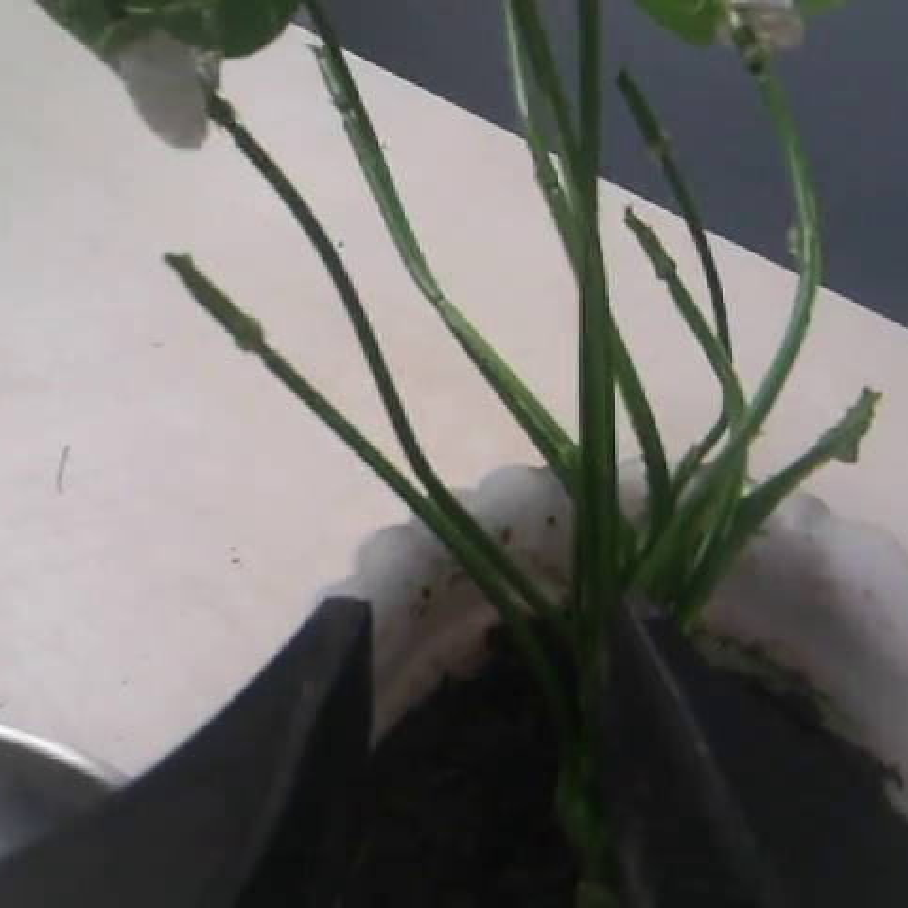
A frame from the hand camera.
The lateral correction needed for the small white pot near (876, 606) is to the right.
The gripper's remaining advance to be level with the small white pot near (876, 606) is 1.7 in.
